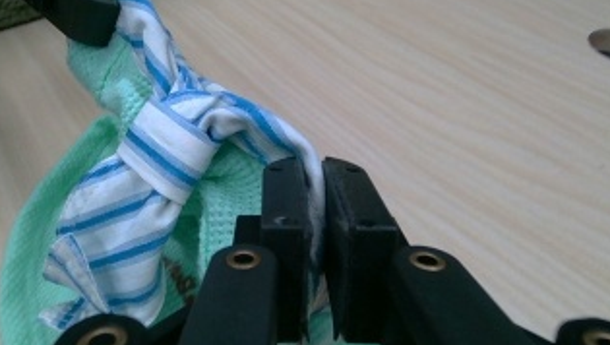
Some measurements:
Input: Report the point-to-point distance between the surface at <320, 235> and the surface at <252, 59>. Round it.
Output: 21cm
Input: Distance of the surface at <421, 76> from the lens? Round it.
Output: 27cm
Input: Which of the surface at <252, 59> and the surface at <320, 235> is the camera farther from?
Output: The surface at <252, 59>
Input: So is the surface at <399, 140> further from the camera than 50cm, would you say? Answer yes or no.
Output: No
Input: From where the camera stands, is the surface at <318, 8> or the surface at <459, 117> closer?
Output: The surface at <459, 117>
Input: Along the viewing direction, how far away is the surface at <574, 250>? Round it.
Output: 19cm
